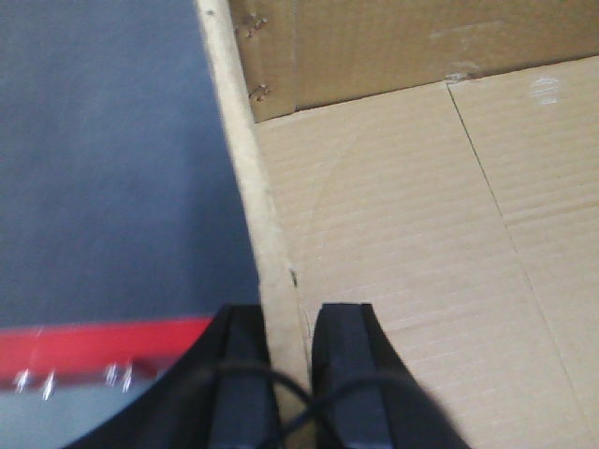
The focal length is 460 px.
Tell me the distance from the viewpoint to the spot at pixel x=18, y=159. 52.4 cm.
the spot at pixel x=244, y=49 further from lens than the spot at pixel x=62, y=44 No.
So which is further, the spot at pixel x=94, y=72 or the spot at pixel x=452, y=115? The spot at pixel x=94, y=72.
